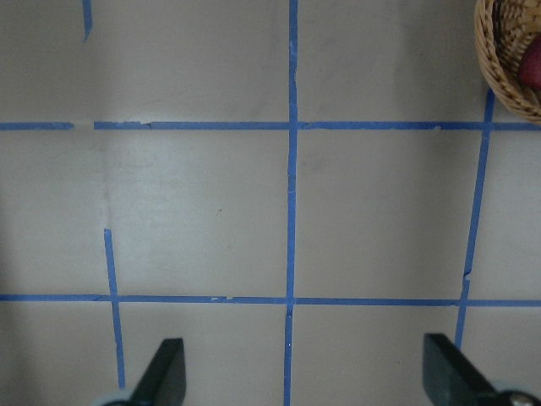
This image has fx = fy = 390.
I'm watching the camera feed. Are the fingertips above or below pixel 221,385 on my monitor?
above

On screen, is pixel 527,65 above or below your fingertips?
above

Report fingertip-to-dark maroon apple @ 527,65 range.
41.7 cm

